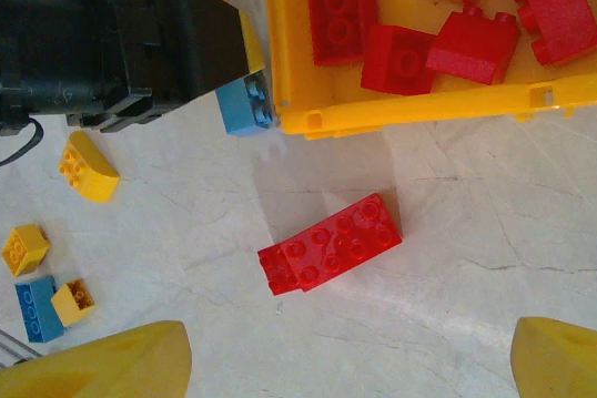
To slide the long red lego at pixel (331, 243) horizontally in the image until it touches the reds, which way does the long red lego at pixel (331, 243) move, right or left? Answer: right
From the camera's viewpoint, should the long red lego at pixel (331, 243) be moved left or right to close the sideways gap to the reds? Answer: right
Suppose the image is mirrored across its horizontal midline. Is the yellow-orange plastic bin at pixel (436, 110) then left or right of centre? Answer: right
